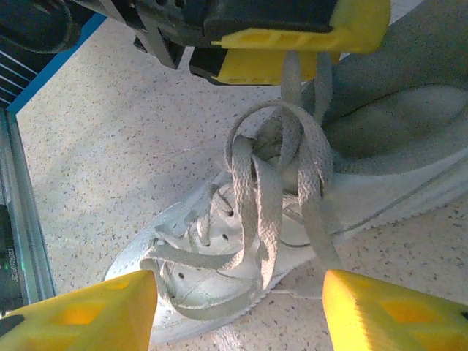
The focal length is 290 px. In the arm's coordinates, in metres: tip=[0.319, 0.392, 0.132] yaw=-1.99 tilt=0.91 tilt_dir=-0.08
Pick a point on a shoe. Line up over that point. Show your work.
Shoe: at (276, 211)
Spot straight below the gripper: (307, 289)
Gap right in the image: about 0.012 m (as if seen from straight overhead; perspective puts the point's pixel left of the landing spot)
Gap up in the image: about 0.025 m
Image right, in the arm's axes = (cos(yaw), sin(yaw)) = (cos(-1.99), sin(-1.99)) = (-0.407, -0.913)
Image up, in the arm's axes = (-sin(yaw), cos(yaw)) = (0.913, -0.407)
Move = gap right * image right + gap up * image up = 0.012 * (-0.407, -0.913) + 0.025 * (0.913, -0.407) = (0.018, -0.021) m
Goal = tip + move = (0.319, 0.392) + (0.018, -0.021) = (0.337, 0.371) m
Distance to move = sqrt(0.018^2 + (-0.021)^2) = 0.028 m
Lined up before the move (within 0.02 m)? 0.028 >= 0.02, so no
